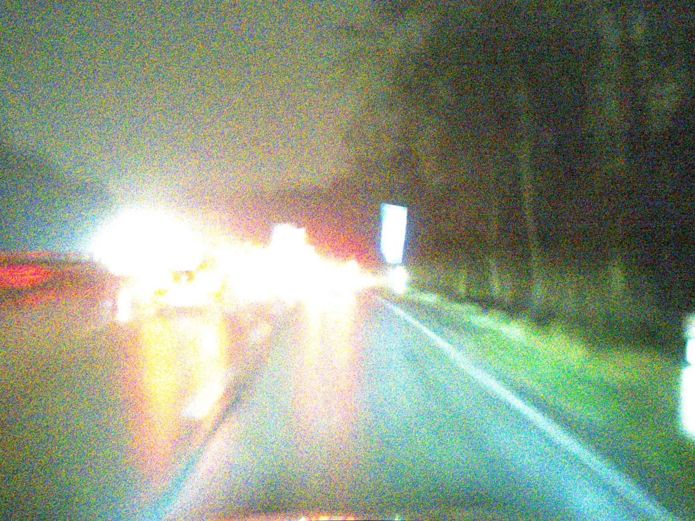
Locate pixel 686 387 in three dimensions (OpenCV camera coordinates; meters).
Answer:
(3.90, 1.39, 8.01)

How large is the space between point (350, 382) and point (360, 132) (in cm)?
2571

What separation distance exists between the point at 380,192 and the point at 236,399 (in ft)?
86.3

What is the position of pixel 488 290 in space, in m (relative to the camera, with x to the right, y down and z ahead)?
(7.39, 1.50, 36.57)

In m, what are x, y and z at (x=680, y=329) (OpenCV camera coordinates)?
(2.87, 0.56, 5.99)

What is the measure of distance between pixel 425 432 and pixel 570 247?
13.7 m

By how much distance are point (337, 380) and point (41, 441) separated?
3520 mm

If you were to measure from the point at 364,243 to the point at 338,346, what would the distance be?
71.6 feet

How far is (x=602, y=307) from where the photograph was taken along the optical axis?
58.4 ft

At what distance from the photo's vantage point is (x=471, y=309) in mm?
20380

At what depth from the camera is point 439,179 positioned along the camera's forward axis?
32592 mm

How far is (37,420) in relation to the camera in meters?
6.25

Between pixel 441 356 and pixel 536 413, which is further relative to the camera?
pixel 441 356

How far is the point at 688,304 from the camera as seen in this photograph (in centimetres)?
593

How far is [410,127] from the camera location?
32421mm

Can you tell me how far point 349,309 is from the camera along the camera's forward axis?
108 ft

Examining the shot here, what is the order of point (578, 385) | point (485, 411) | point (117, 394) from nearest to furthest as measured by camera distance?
1. point (485, 411)
2. point (117, 394)
3. point (578, 385)

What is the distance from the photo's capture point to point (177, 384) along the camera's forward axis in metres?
7.90

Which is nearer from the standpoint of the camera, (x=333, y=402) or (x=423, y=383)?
(x=333, y=402)

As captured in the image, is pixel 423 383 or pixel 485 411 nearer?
pixel 485 411

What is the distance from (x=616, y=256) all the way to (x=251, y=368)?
14821 millimetres

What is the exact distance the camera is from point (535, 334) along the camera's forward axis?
12388mm

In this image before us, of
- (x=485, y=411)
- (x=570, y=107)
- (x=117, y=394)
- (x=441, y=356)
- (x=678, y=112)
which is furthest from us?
(x=678, y=112)
